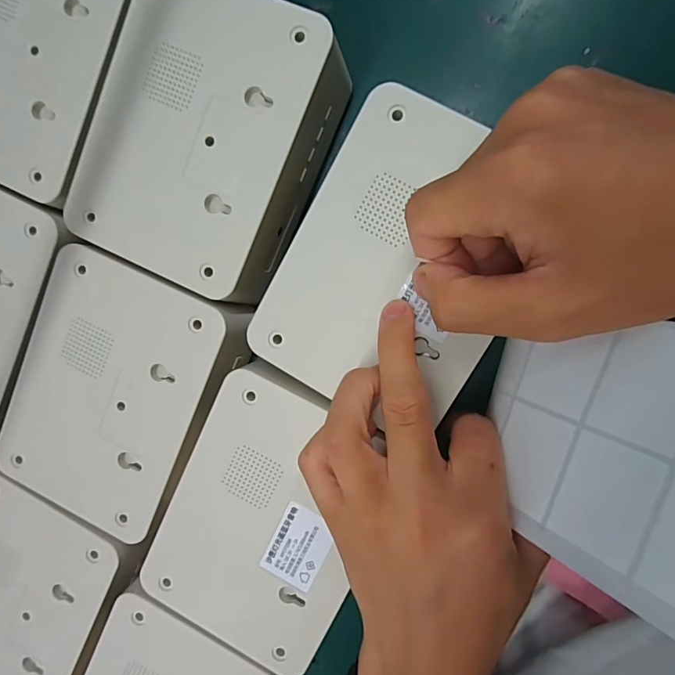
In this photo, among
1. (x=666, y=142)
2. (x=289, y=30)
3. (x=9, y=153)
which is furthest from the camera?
(x=9, y=153)

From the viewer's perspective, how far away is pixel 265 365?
0.715ft

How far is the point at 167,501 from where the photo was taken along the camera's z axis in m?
0.230

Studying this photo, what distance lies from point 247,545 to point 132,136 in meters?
0.215

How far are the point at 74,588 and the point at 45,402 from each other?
0.106 meters

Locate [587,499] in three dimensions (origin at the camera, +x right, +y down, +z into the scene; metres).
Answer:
(0.092, 0.060, 0.160)

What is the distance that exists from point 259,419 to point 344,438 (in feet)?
0.211

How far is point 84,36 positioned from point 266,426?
0.707 ft

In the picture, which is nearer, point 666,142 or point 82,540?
point 666,142

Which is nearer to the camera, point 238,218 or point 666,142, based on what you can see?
point 666,142

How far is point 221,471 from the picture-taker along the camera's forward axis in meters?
0.222

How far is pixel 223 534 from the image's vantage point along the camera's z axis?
0.746ft

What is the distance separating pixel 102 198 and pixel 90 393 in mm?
103

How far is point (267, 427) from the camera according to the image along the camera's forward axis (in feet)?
0.719

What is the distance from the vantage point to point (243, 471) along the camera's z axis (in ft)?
0.729

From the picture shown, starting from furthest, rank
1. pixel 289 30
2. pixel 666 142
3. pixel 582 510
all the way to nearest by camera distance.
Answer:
pixel 289 30 → pixel 582 510 → pixel 666 142

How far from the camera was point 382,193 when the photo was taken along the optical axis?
0.203m

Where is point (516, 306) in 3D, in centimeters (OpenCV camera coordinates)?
(6.0, -1.0, 14.8)

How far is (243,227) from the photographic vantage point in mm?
215

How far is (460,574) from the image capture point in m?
0.165

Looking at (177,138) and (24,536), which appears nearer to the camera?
(177,138)

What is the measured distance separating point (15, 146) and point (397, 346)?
0.225m

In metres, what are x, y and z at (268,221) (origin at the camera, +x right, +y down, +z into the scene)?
(-0.034, -0.056, 0.215)
